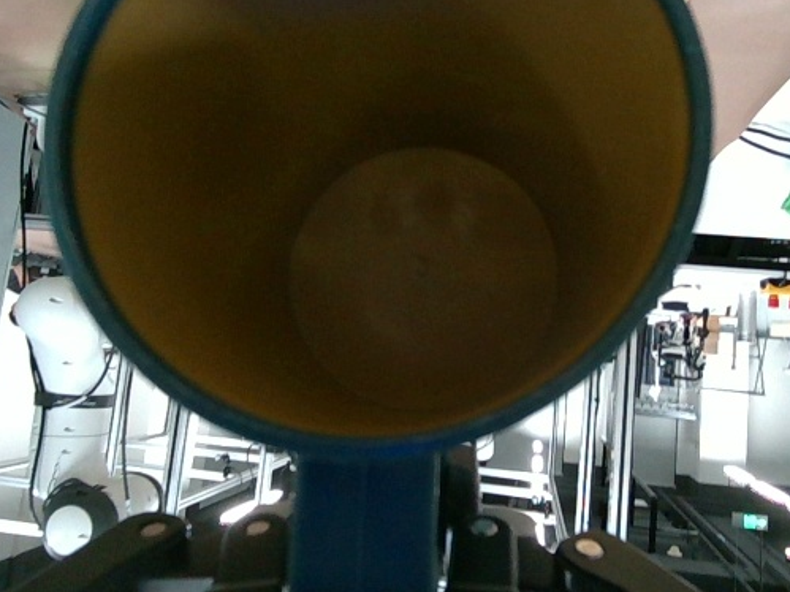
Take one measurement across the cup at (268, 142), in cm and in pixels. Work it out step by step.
True size: about 8.0 cm
Endpoints: (77, 14), (597, 362)
Apparent size = sqrt((597 - 77)^2 + (362 - 14)^2) = 626 px
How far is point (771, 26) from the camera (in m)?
0.611
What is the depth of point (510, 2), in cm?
10.1
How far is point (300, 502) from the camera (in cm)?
9.2
